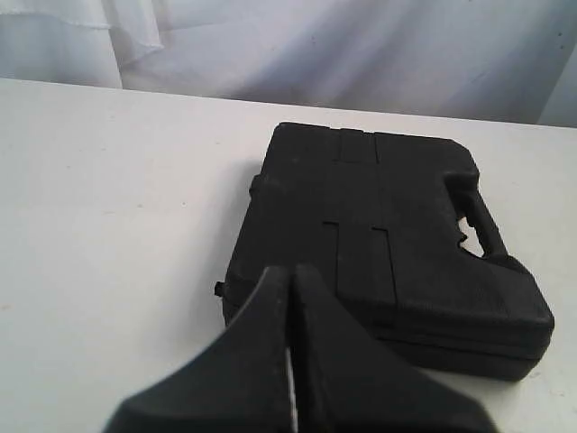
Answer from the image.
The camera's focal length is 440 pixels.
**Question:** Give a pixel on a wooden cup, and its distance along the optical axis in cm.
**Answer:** This image doesn't seem to have a wooden cup in it.

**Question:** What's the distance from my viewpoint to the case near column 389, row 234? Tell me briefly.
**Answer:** 33.8 cm.

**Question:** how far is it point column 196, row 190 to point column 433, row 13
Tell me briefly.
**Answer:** The distance is about 54.1 cm.

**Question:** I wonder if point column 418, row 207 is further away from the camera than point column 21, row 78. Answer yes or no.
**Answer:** No.

